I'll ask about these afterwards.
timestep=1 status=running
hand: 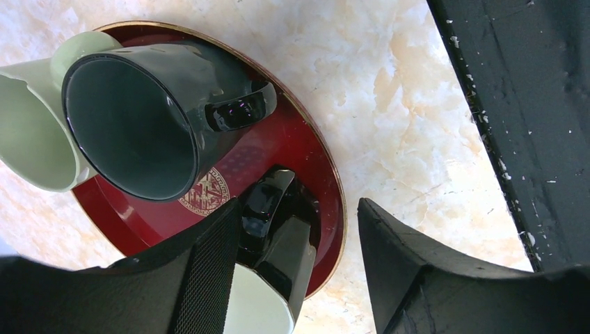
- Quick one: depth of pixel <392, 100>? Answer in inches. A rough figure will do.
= 8
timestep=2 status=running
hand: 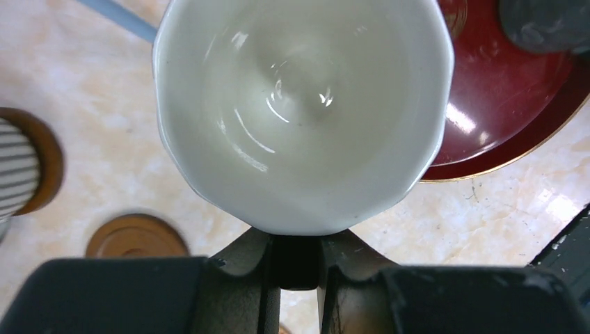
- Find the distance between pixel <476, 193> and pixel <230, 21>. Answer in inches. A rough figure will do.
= 11
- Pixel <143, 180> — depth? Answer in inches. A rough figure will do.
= 12
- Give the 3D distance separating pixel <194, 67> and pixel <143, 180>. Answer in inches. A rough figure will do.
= 10
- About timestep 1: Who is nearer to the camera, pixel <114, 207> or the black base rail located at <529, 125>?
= black base rail located at <529, 125>
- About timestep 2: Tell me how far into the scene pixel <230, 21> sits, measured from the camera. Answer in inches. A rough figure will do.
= 4
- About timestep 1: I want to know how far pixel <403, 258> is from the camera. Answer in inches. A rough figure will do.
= 3
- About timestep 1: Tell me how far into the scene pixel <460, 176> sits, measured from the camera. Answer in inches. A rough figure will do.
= 9
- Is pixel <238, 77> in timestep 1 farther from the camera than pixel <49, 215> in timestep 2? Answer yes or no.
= No.
